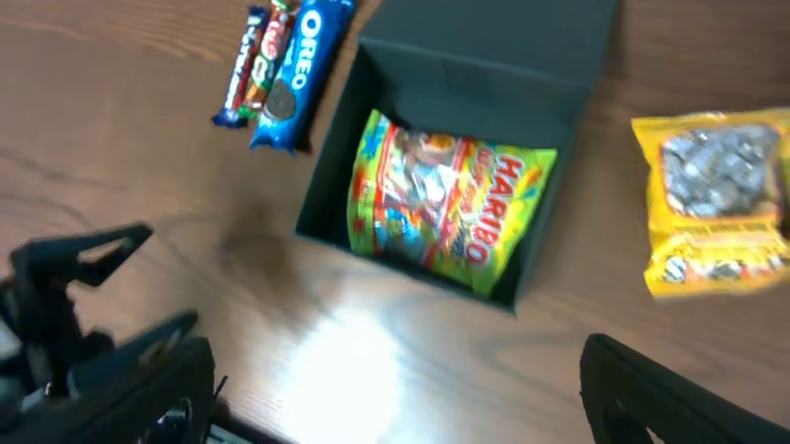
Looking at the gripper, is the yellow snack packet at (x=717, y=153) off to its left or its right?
Right.
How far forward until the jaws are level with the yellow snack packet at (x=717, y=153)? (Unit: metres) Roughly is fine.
0.23 m.
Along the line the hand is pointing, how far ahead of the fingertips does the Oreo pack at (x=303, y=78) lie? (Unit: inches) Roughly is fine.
14 in.
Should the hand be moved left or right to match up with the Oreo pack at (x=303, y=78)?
Left.
